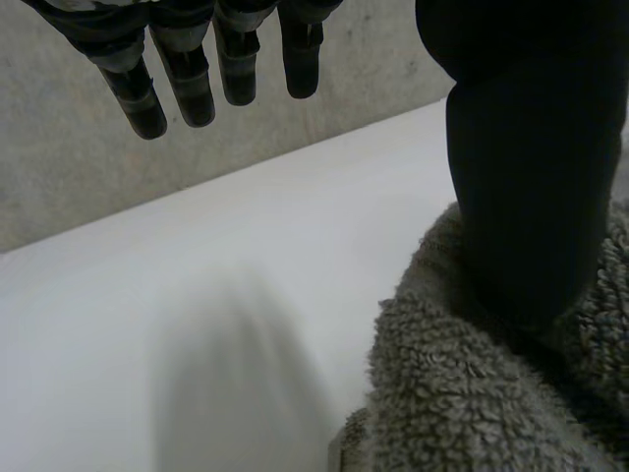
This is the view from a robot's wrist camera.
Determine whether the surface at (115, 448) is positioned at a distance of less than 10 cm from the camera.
no
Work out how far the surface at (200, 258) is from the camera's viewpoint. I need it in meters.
about 0.388 m
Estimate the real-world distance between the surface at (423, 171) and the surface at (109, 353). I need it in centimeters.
about 36.4 cm
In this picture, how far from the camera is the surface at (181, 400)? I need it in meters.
about 0.235 m
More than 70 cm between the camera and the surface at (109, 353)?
no
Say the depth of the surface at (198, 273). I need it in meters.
about 0.362 m
